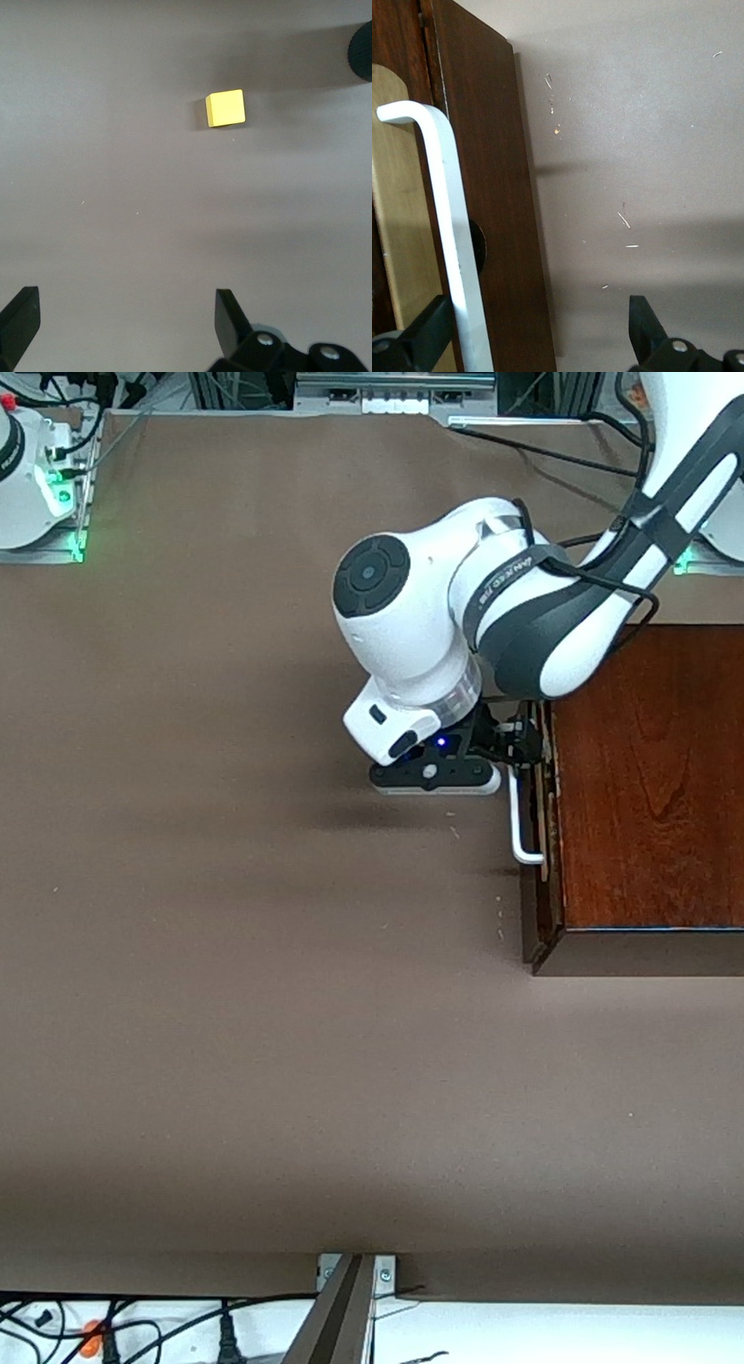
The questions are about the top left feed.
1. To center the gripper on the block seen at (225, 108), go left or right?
right
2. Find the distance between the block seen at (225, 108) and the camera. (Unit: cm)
roughly 46 cm
